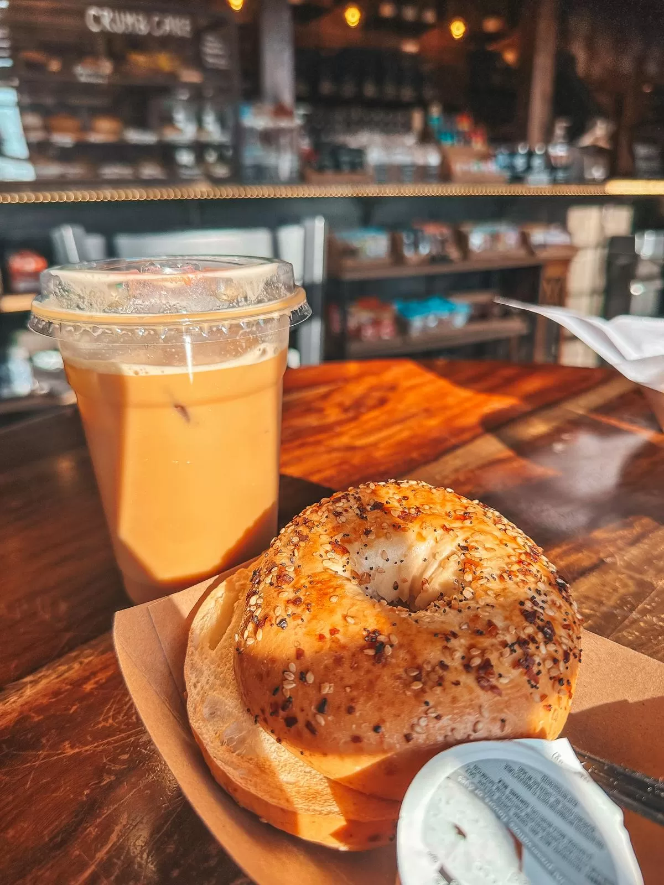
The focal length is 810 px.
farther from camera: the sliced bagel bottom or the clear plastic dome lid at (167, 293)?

clear plastic dome lid

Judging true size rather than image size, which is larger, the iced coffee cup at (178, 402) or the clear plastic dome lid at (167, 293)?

iced coffee cup

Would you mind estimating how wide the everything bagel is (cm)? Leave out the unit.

11

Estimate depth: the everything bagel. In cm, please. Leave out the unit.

25

